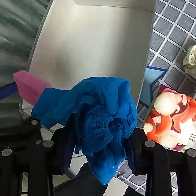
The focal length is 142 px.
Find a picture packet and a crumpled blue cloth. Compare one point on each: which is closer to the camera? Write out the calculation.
Picture packet: at (183, 123), depth ≈ 18.3 cm
Crumpled blue cloth: at (98, 106), depth ≈ 8.6 cm
Depths: 8.6 < 18.3
Closer: crumpled blue cloth
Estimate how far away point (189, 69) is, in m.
0.226
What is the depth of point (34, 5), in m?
0.548
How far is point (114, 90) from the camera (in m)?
0.085
